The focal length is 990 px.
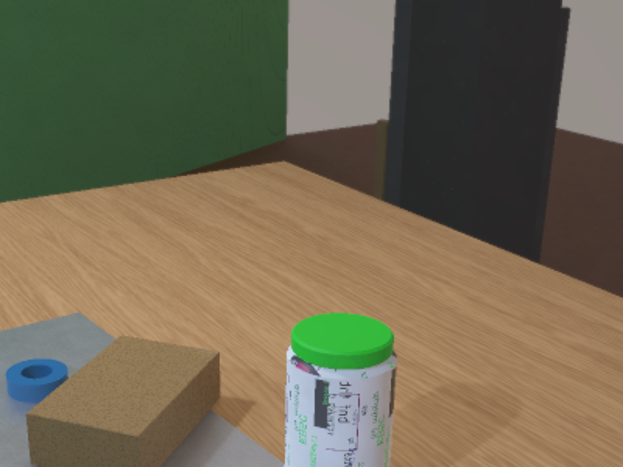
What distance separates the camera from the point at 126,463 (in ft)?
2.628

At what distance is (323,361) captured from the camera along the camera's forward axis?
2.408ft

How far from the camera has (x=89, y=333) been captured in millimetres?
1105

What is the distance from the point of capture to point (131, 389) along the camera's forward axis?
0.867 meters

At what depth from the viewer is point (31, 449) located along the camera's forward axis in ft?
2.718

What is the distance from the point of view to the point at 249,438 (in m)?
0.894

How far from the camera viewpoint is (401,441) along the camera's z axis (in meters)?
0.901
